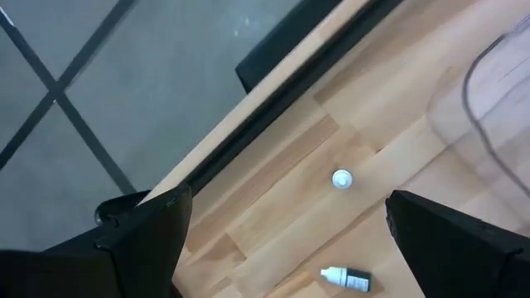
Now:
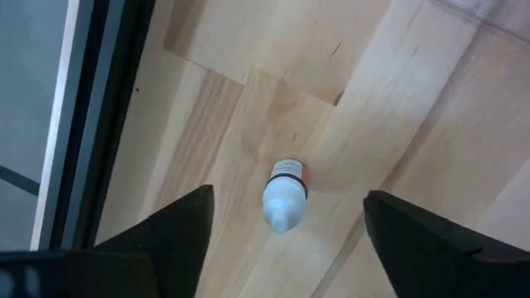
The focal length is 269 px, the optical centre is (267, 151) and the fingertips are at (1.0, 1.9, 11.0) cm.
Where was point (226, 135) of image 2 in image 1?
[321, 145]
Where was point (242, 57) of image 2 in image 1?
[345, 115]
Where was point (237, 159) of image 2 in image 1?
[320, 158]
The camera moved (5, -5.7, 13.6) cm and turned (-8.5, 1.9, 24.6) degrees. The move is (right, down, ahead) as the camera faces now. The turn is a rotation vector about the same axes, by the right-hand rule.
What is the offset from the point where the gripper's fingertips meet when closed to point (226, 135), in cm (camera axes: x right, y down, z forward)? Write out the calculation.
Same point in image 1: (321, 145)
Lens distortion: small
Corrected for the turn = (321, 145) rotated by (8.5, -1.9, -24.6) degrees = (297, 85)
Shift in x = 297 − 226 = 71 px
Pixels from centre = 297 − 267 = 30 px
Depth = (focal length × move right − pixels from centre × move ahead) / shift = (269 × 5 − 30 × 13.6) / 71 = (1345 − 408) / 71 = 937 / 71 = 13.2 cm
Right of the camera = (x − centre x) × depth / focal length = (226 − 267) × 13.2 / 269 = -2.0 cm
Down from the camera = (y − centre y) × depth / focal length = (135 − 151) × 13.2 / 269 = -0.8 cm
Offset = (right, down, depth) − fingertips = (-2.0, -0.8, 13.2) − (1.0, 1.9, 11.0) = (-3.0, -2.7, 2.2) cm
Between the fingers? no
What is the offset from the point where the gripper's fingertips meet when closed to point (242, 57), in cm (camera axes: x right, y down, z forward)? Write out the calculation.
Same point in image 1: (345, 115)
Lens distortion: small
Corrected for the turn = (345, 115) rotated by (8.5, -1.9, -24.6) degrees = (307, 46)
Shift in x = 307 − 242 = 65 px
Pixels from centre = 307 − 267 = 40 px
Depth = (focal length × move right − pixels from centre × move ahead) / shift = (269 × 5 − 40 × 13.6) / 65 = (1345 − 544) / 65 = 801 / 65 = 12.3 cm
Right of the camera = (x − centre x) × depth / focal length = (242 − 267) × 12.3 / 269 = -1.1 cm
Down from the camera = (y − centre y) × depth / focal length = (57 − 151) × 12.3 / 269 = -4.3 cm
Offset = (right, down, depth) − fingertips = (-1.1, -4.3, 12.3) − (1.0, 1.9, 11.0) = (-2.1, -6.2, 1.3) cm
Between the fingers? no
